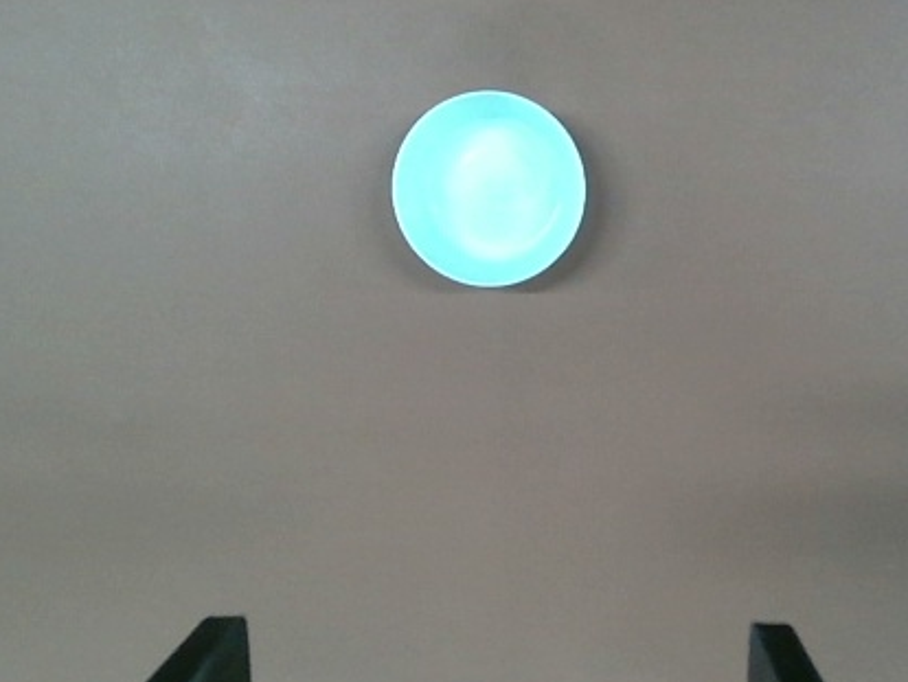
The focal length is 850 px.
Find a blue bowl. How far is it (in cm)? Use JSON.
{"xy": [487, 191], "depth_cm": 55.9}
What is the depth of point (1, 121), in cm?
56.8
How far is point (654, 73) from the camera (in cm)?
54.9
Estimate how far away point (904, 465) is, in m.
0.586
